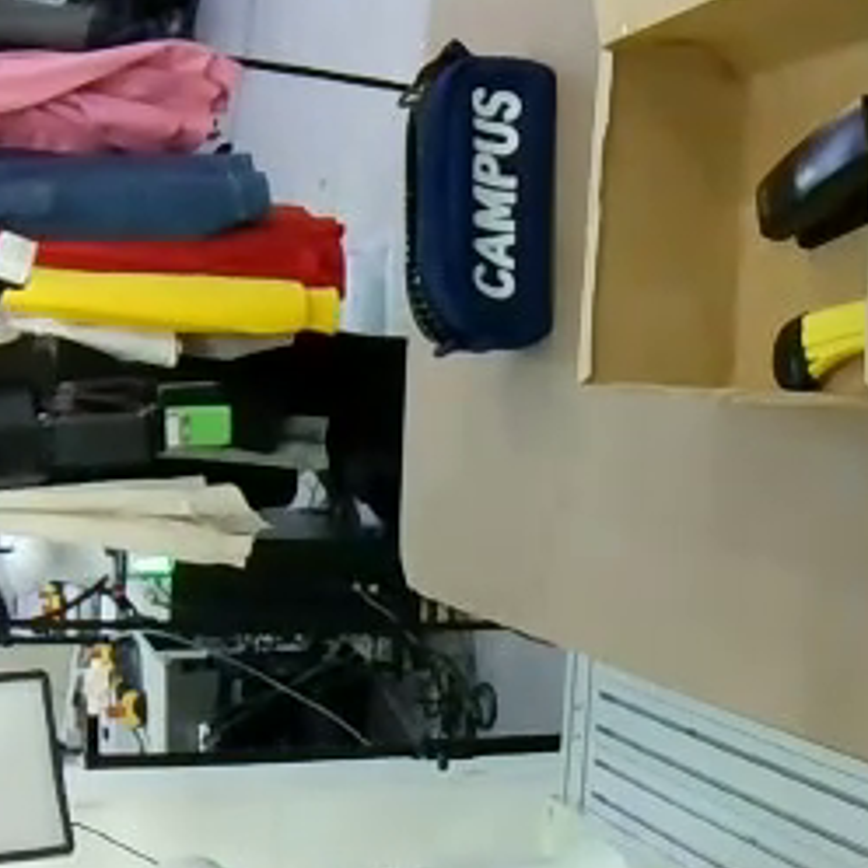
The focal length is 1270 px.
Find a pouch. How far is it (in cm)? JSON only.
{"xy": [484, 197], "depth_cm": 83.7}
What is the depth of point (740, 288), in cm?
67.6
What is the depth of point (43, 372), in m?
1.82
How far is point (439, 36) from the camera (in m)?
1.06
